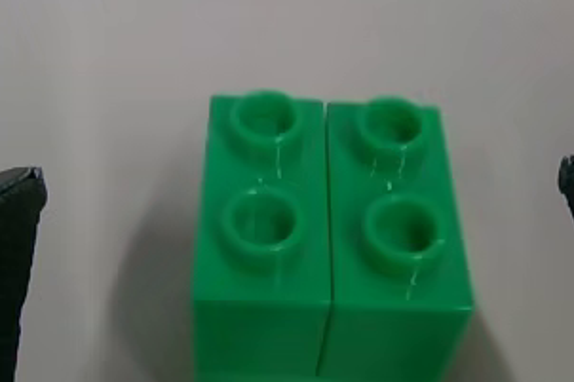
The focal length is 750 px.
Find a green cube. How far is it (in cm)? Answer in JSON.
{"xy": [263, 270], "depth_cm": 8.9}
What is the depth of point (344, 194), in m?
0.10
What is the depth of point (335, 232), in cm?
9.3
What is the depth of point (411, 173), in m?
0.10
